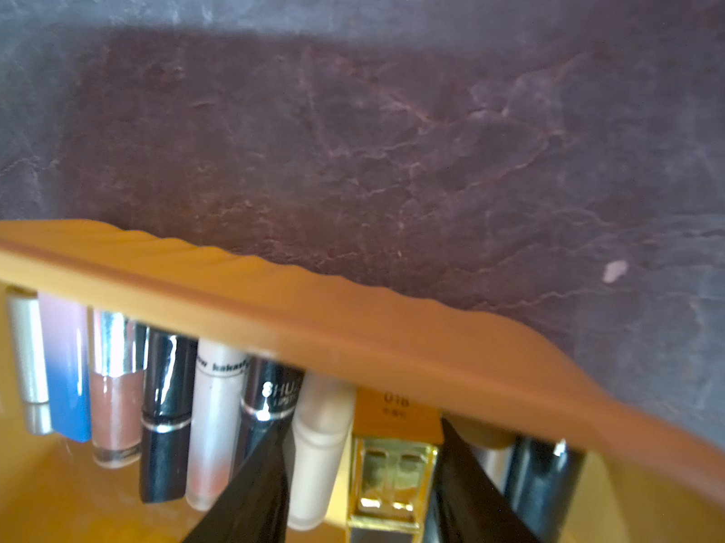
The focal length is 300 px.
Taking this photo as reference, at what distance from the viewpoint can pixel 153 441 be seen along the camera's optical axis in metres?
0.119

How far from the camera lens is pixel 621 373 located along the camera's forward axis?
0.341 feet

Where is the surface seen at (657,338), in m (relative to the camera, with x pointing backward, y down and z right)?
(-0.099, 0.020, 0.094)

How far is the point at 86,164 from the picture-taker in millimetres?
121

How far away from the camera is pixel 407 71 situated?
0.305ft

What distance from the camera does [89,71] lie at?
0.112m

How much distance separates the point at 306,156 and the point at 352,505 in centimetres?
10.0

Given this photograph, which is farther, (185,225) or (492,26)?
(185,225)

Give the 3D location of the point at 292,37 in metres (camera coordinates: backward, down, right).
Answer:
(-0.096, -0.070, -0.022)

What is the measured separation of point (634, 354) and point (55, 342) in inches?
8.21

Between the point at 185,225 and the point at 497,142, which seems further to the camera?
the point at 185,225

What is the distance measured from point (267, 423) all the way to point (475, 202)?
9.9 centimetres

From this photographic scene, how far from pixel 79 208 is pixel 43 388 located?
0.073 metres

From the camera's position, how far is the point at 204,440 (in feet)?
0.386

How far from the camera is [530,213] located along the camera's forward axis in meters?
0.097

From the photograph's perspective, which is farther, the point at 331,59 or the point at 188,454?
the point at 188,454

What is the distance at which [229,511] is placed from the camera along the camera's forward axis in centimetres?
6.2
